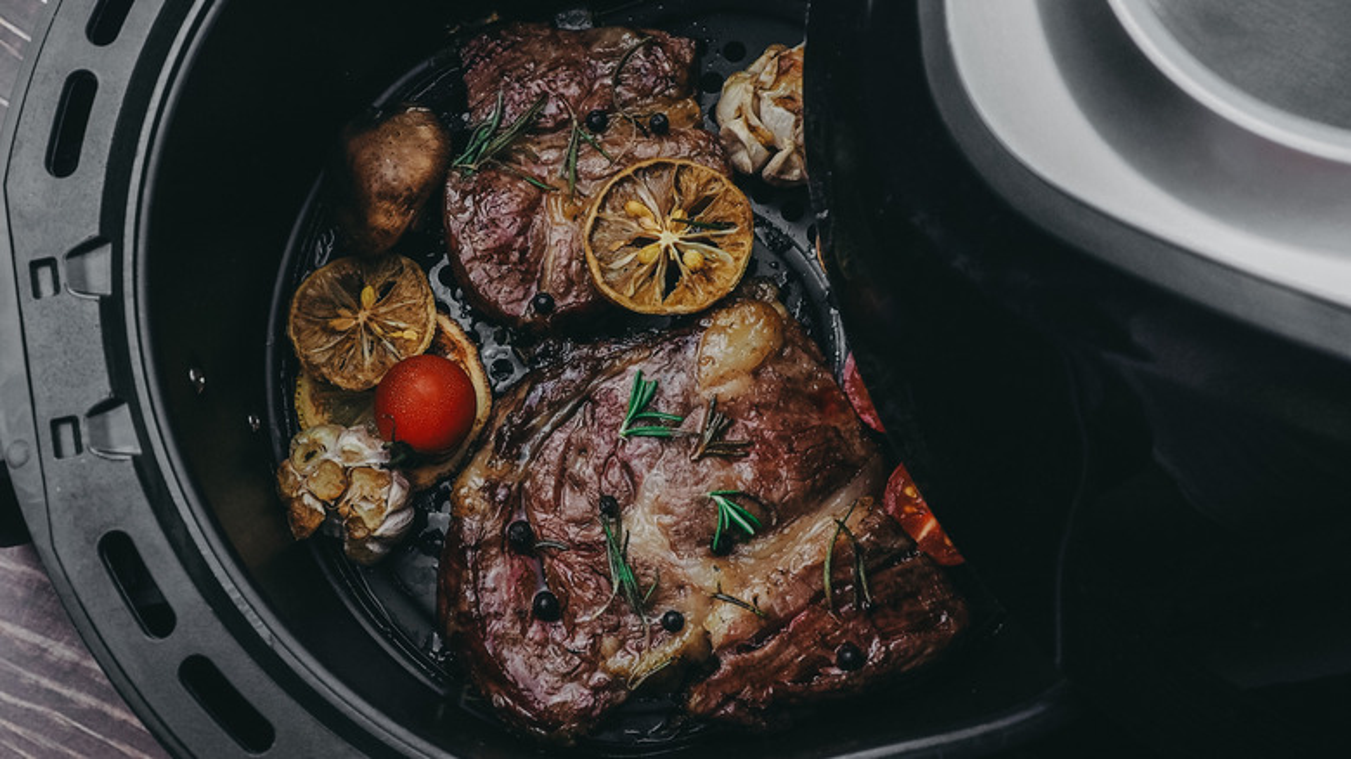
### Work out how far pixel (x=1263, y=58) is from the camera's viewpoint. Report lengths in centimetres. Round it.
I'd say 21 cm.

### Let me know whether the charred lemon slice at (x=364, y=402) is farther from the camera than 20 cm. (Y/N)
Y

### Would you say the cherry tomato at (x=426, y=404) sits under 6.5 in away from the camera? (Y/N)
N

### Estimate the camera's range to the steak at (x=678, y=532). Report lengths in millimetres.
I'd estimate 376 mm.

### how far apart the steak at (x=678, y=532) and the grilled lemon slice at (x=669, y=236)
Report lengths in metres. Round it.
The distance is about 0.09 m.

